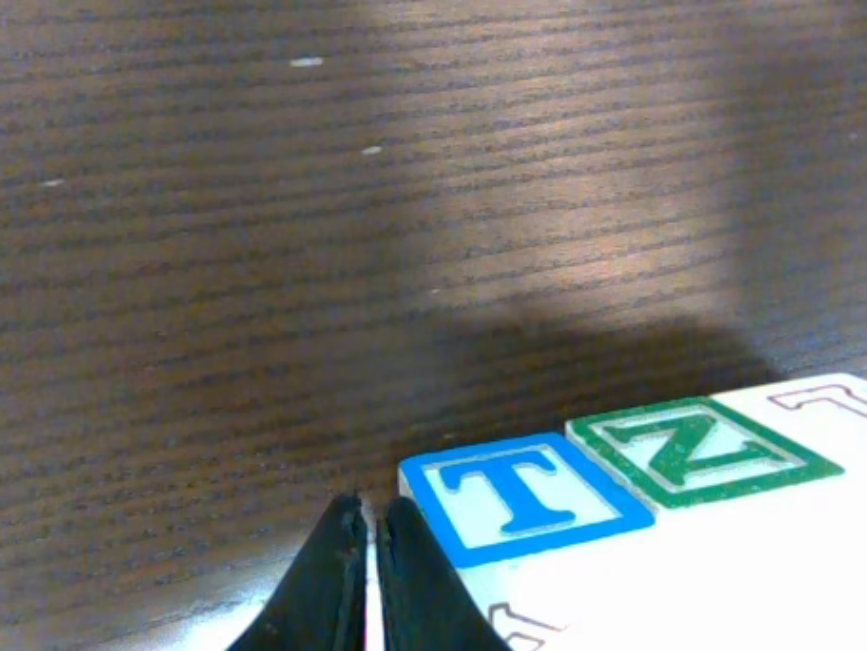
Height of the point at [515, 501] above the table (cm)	2.4
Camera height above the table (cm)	10.4
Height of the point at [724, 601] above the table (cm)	3.6
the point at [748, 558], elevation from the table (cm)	3.7
